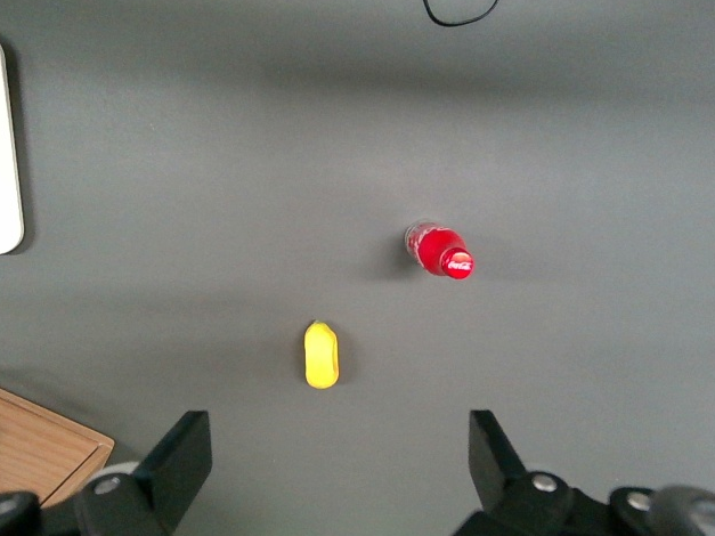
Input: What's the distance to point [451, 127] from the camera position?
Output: 57.2cm.
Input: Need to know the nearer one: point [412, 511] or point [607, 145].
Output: Point [607, 145].
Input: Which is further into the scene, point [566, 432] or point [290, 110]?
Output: Point [566, 432].
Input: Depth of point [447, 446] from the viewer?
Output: 65.9cm.
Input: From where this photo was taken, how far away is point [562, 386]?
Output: 64.6cm.
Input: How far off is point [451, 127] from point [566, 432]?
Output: 47.0cm.
